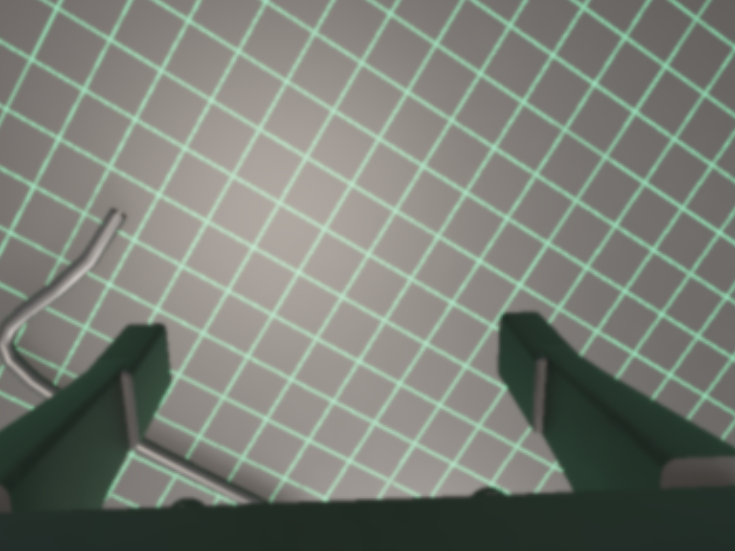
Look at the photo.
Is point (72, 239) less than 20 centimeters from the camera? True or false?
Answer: True.
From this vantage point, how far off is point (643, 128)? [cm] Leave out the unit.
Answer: 17.9
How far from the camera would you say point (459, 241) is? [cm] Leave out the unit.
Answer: 18.1
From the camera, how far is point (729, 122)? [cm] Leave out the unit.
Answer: 18.2
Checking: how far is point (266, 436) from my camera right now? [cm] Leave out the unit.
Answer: 19.0
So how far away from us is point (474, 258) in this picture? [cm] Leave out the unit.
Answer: 18.3
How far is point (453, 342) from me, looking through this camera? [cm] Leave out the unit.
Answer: 18.9
